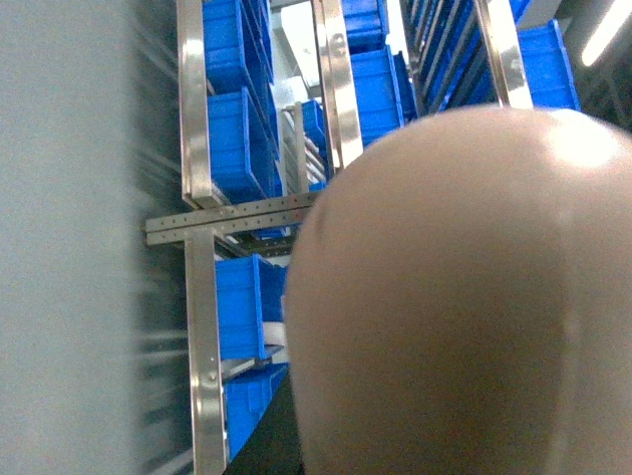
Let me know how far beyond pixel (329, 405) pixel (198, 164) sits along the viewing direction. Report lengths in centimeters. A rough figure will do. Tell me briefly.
Pixel (198, 164) sits deeper in the scene than pixel (329, 405), by 149cm.
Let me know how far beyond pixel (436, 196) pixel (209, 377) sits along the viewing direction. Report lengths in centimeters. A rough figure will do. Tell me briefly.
Pixel (209, 377) sits deeper in the scene than pixel (436, 196), by 129cm.
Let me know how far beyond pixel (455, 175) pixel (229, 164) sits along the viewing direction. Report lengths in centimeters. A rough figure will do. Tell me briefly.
Pixel (229, 164) sits deeper in the scene than pixel (455, 175), by 149cm.
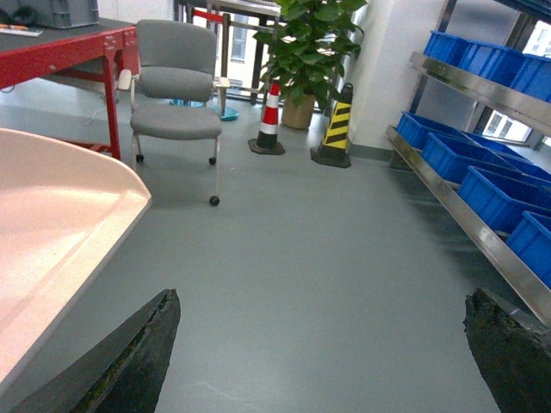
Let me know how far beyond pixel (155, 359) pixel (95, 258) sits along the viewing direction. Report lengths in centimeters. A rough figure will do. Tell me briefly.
Pixel (95, 258) sits deeper in the scene than pixel (155, 359), by 16cm.
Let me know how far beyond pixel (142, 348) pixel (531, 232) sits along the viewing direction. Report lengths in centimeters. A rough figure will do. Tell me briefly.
Pixel (531, 232) sits deeper in the scene than pixel (142, 348), by 138cm.
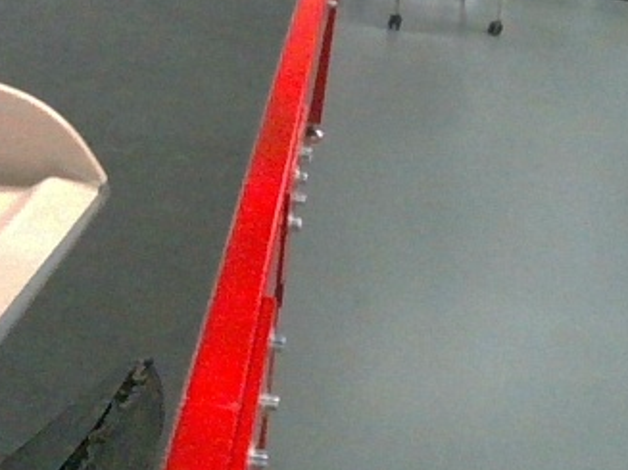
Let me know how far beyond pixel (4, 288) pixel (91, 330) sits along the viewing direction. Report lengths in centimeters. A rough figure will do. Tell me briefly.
Pixel (91, 330) sits deeper in the scene than pixel (4, 288), by 20cm.
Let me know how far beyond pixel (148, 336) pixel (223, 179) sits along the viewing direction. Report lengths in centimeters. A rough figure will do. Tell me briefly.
Pixel (223, 179) sits deeper in the scene than pixel (148, 336), by 16cm.
